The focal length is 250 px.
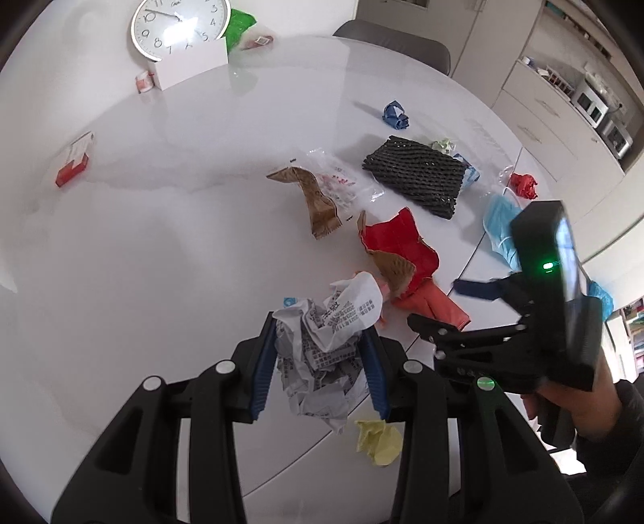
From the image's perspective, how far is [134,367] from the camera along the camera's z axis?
0.614 feet

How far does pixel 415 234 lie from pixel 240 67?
59.1cm

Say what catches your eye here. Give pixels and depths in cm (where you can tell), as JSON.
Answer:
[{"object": "red wad", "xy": [523, 186], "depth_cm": 32.6}, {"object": "yellow paper wad", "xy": [380, 441], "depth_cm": 17.0}, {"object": "clock", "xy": [176, 24]}, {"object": "white round table", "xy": [161, 242], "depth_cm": 24.7}, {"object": "brown strip", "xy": [318, 202], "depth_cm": 24.4}]

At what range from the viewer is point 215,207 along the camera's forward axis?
0.893ft

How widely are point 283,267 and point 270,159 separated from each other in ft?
0.529

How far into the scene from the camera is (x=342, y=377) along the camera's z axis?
96mm

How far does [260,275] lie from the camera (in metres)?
0.243

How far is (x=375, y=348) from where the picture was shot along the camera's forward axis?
87 mm

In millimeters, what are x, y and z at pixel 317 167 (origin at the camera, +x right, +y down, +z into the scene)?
(0, -123, 308)

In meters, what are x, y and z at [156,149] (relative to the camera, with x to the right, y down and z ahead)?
(-0.263, -0.185, 0.311)

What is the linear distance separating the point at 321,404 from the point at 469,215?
33.3 centimetres

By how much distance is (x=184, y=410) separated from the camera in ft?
0.201

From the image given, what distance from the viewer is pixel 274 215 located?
0.274m

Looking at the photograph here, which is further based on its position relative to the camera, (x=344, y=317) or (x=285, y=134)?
(x=285, y=134)

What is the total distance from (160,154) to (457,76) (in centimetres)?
217.0

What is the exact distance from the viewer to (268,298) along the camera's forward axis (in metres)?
0.235

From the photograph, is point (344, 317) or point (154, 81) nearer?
point (344, 317)

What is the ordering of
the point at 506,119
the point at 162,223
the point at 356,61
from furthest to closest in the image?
1. the point at 506,119
2. the point at 356,61
3. the point at 162,223
